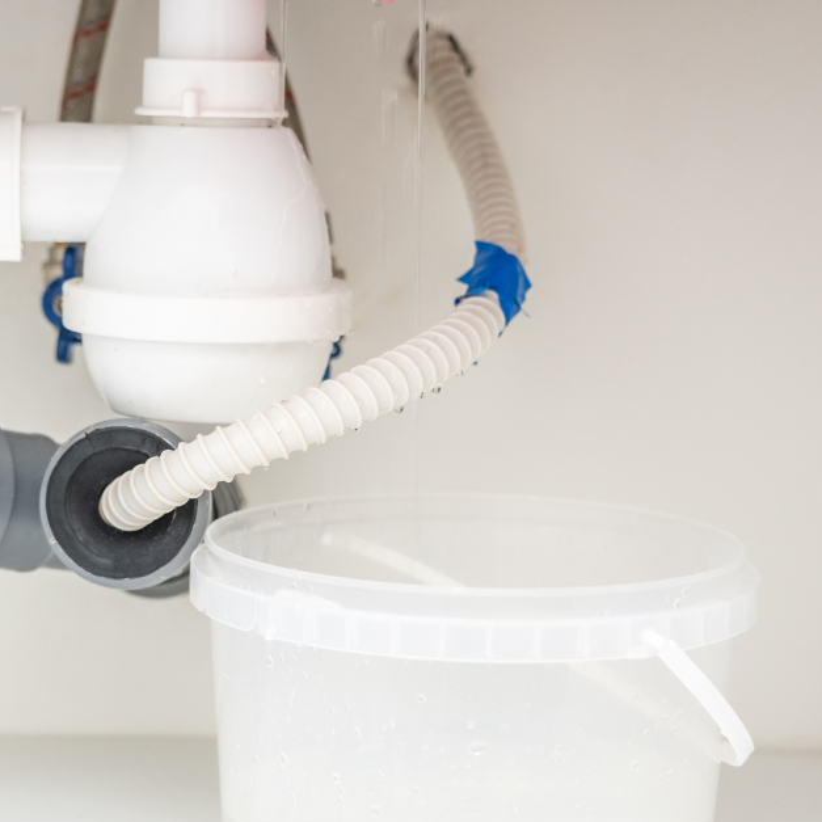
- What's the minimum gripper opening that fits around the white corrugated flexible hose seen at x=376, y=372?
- 2.0 cm.
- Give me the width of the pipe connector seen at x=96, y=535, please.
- 6.4 cm.
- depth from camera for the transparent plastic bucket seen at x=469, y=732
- 72.8 cm.
